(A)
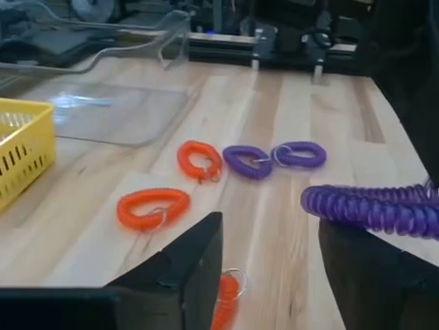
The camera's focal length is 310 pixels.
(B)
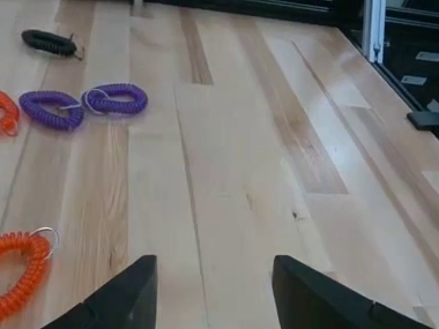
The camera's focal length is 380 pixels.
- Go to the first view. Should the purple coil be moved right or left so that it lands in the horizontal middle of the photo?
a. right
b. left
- b.
